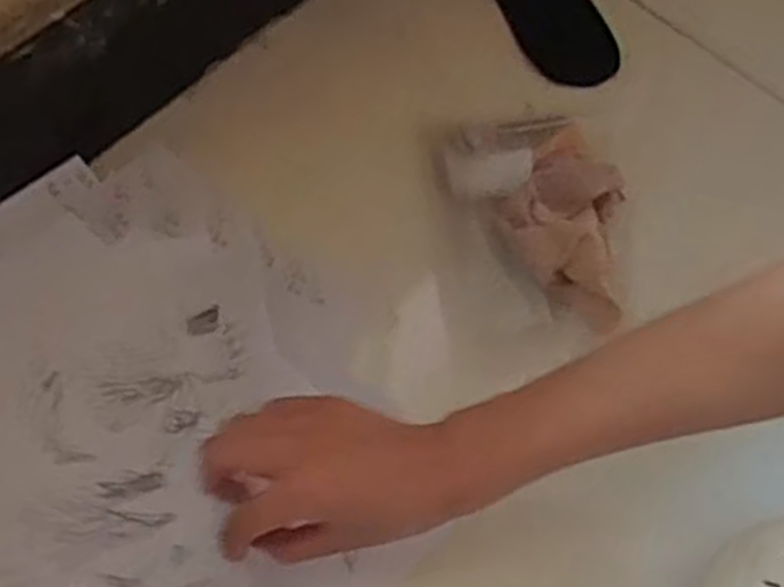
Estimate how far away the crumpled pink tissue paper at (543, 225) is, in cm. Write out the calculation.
Edge pixels: (447, 136), (621, 317)
True size ≈ 17.5 cm
Size in pixels = √((621 − 447)² + (317 − 136)²) = 251 px
Focal length ≈ 890 px
Depth = focal length × true size ÷ size in pixels = 890 × 17.5 ÷ 251 = 62.1 cm
